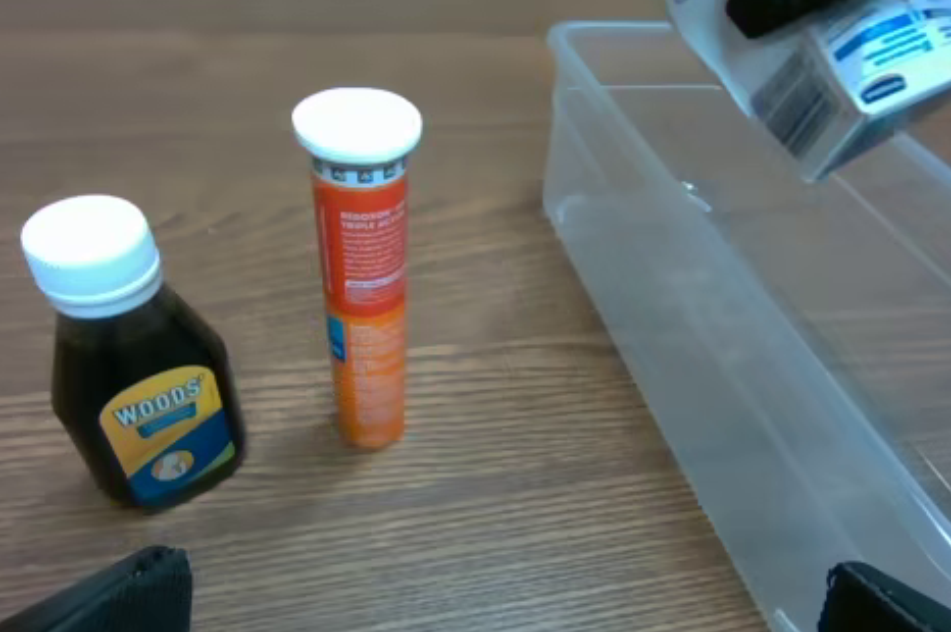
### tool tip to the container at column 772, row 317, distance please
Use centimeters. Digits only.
14.4

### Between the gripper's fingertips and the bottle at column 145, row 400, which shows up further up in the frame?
the bottle at column 145, row 400

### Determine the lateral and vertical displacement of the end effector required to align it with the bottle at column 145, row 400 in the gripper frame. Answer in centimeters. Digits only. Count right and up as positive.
(-10.8, -2.8)

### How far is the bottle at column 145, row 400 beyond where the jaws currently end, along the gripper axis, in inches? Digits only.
4.0

